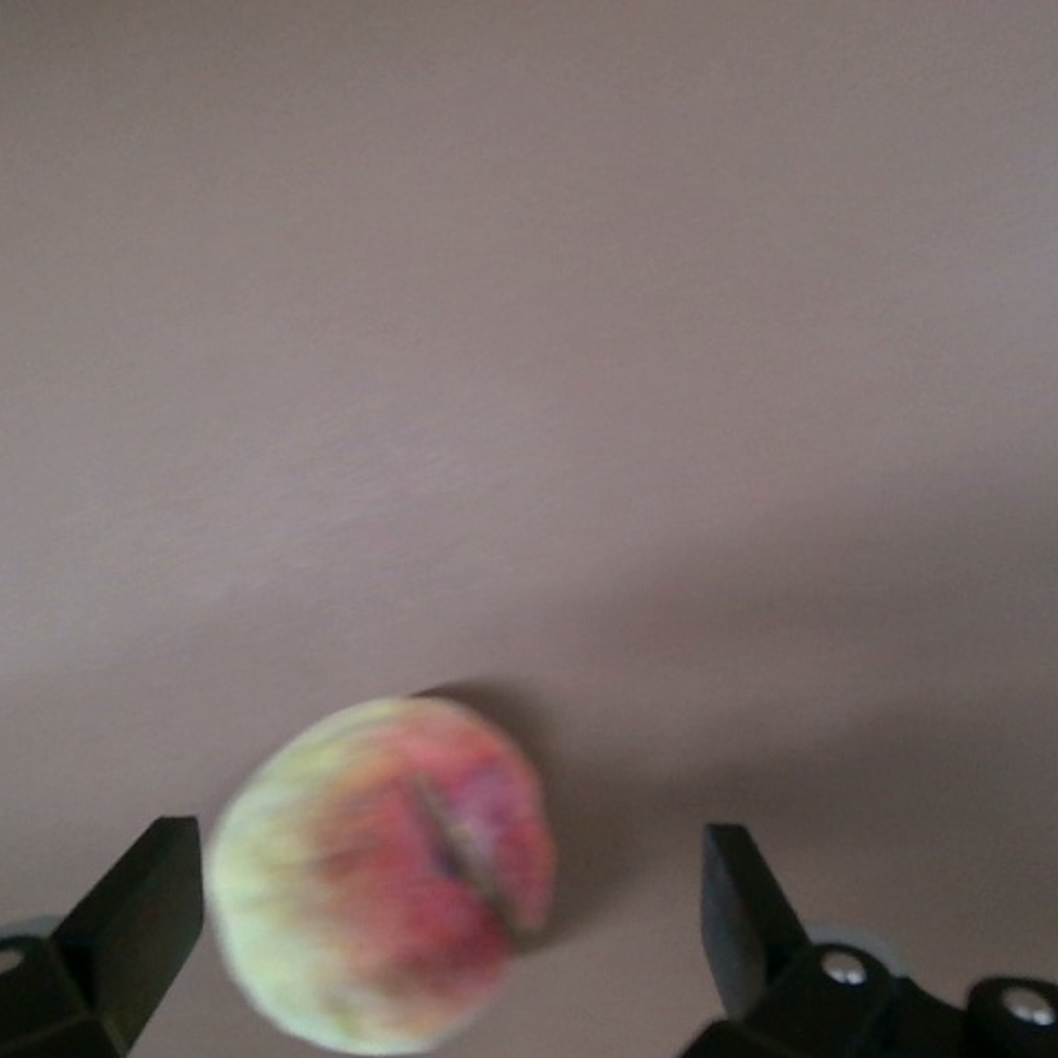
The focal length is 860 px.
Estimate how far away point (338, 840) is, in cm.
17.6
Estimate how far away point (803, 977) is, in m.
0.103
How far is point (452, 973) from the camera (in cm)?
17.8
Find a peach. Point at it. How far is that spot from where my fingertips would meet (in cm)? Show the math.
Where the fingertips would meet: at (458, 842), depth ≈ 16.4 cm
Peach: at (380, 869), depth ≈ 17.5 cm
Forward = object depth - fingertip depth = 17.5 - 16.4 = 1.1 cm
Right of the fingertips ≈ -1.7 cm
Down from the fingertips ≈ 1.0 cm
Distance = sqrt(forward^2 + right^2 + down^2) = sqrt(1.1^2 + (-1.7)^2 + 1.0^2) = 2.3 cm
